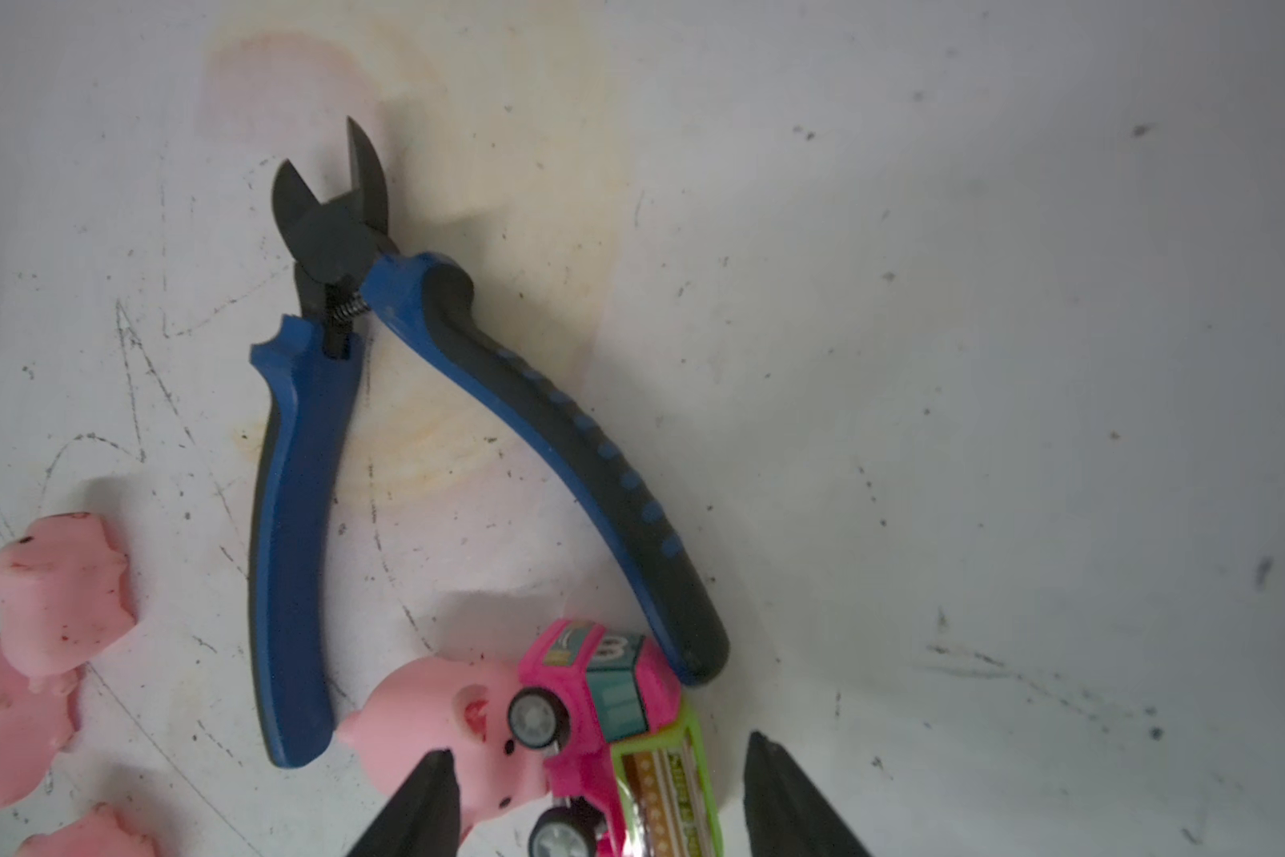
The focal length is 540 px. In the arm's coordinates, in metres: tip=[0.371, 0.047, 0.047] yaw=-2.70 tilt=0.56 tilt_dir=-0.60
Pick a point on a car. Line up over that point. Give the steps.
Car: at (617, 766)
Spot straight below the gripper: (611, 758)
Gap right in the image ~ 0.001 m
Gap up in the image ~ -0.002 m
Image right, in the arm's axes = (cos(yaw), sin(yaw)) = (cos(-2.70), sin(-2.70)) = (-0.904, -0.427)
Image up, in the arm's axes = (-sin(yaw), cos(yaw)) = (0.427, -0.904)
Move = gap right * image right + gap up * image up = 0.001 * (-0.904, -0.427) + (-0.002) * (0.427, -0.904) = (-0.002, 0.001) m
Target = tip + move = (0.371, 0.047) + (-0.002, 0.001) = (0.369, 0.048) m
Distance to move = sqrt((-0.002)**2 + 0.001**2) = 0.002 m
Lined up already (within 0.02 m)? 0.002 < 0.02, so yes
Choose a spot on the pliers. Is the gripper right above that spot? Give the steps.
Pliers: at (512, 388)
Spot straight below the gripper: (611, 758)
Gap right in the image ~ -0.023 m
Gap up in the image ~ 0.067 m
Image right, in the arm's axes = (cos(yaw), sin(yaw)) = (cos(-2.70), sin(-2.70)) = (-0.904, -0.427)
Image up, in the arm's axes = (-sin(yaw), cos(yaw)) = (0.427, -0.904)
Move = gap right * image right + gap up * image up = -0.023 * (-0.904, -0.427) + 0.067 * (0.427, -0.904) = (0.049, -0.051) m
Target = tip + move = (0.371, 0.047) + (0.049, -0.051) = (0.420, -0.004) m
Distance to move = sqrt(0.049**2 + (-0.051)**2) = 0.071 m
Lined up (within 0.02 m)? 0.071 >= 0.02, so no
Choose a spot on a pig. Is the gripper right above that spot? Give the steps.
Pig: at (443, 731)
Spot straight below the gripper: (611, 758)
Gap right in the image ~ -0.037 m
Gap up in the image ~ -0.001 m
Image right, in the arm's axes = (cos(yaw), sin(yaw)) = (cos(-2.70), sin(-2.70)) = (-0.904, -0.427)
Image up, in the arm's axes = (-sin(yaw), cos(yaw)) = (0.427, -0.904)
Move = gap right * image right + gap up * image up = -0.037 * (-0.904, -0.427) + (-0.001) * (0.427, -0.904) = (0.033, 0.017) m
Target = tip + move = (0.371, 0.047) + (0.033, 0.017) = (0.404, 0.064) m
Distance to move = sqrt(0.033**2 + 0.017**2) = 0.037 m
Lined up (within 0.02 m)? 0.037 >= 0.02, so no
